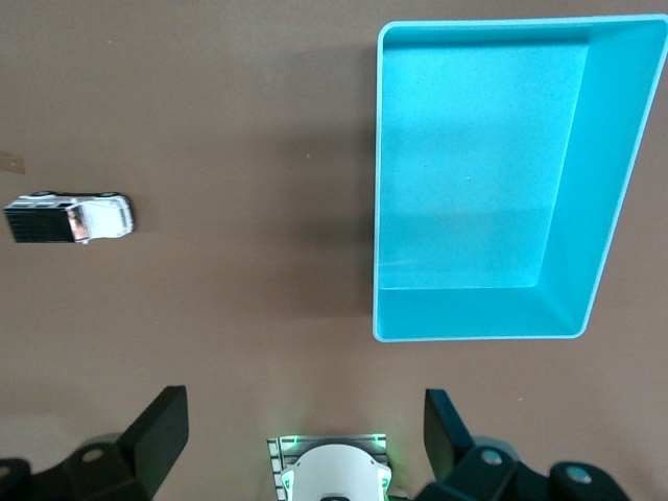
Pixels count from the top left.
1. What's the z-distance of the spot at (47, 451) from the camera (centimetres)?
~68.2 cm
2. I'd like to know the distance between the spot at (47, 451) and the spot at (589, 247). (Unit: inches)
~34.4 in
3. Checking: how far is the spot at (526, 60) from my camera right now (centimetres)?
~42.5 cm
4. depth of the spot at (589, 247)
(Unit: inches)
~17.0 in
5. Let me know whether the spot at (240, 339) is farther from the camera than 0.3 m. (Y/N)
Y
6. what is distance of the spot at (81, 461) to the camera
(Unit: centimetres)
~10.2 cm
